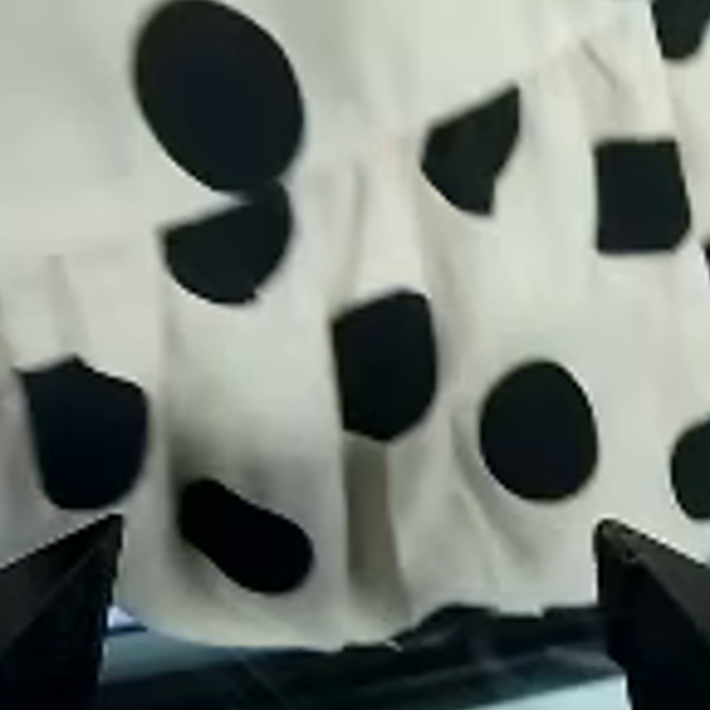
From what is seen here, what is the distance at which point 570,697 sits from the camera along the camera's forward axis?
0.379 m

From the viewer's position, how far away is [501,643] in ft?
1.179

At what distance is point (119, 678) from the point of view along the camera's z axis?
0.955ft

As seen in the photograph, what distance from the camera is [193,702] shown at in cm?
30.5

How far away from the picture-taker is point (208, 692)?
30.7 cm

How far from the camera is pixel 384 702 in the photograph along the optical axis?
337 mm

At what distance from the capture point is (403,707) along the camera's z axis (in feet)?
1.117

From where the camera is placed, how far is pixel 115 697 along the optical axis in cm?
29.1
